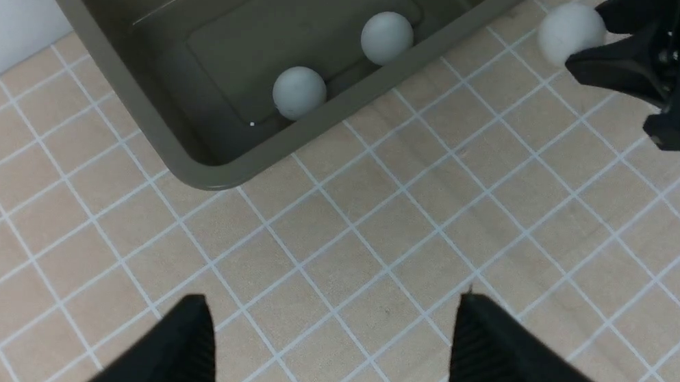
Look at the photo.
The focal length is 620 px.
Is the spot at pixel column 88, row 31 or the spot at pixel column 213, row 96 the nearer one?
A. the spot at pixel column 213, row 96
B. the spot at pixel column 88, row 31
B.
So how far is the spot at pixel column 64, row 368 from the spot at pixel column 50, row 247?
A. 7 inches
B. 3 inches
B.
Determine the distance from the spot at pixel column 213, row 96 to the spot at pixel column 108, row 265.
A. 10 inches
B. 3 inches
C. 17 inches
D. 6 inches
D.
what depth is the spot at pixel column 50, row 247 at
A. 2 inches
B. 8 inches
C. 4 inches
D. 17 inches
D.
What distance separates the spot at pixel column 413, row 248 from the camera?
A. 4 inches
B. 36 inches
C. 17 inches
D. 8 inches
C.
How far into the scene is the spot at pixel column 116, row 286, counting from the camera?
A. 53 inches
B. 30 inches
C. 17 inches
D. 94 inches
C.
